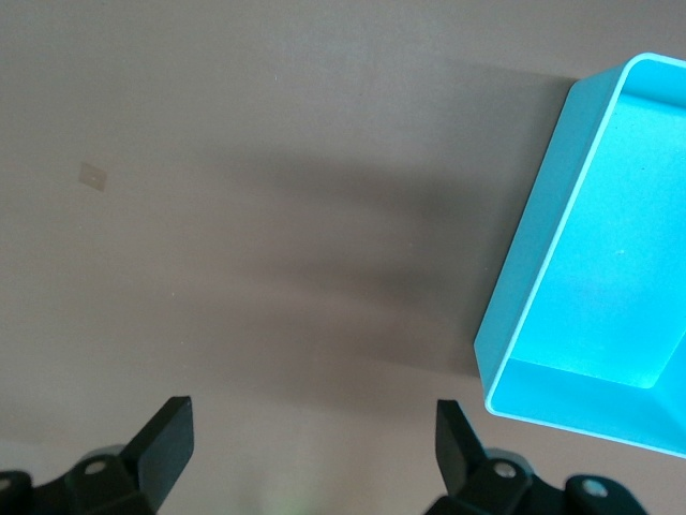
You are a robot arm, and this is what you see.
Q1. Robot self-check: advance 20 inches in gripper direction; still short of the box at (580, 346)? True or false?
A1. false

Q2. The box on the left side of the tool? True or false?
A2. false

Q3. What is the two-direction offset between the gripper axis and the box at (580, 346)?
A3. right: 11.2 inches, down: 3.0 inches

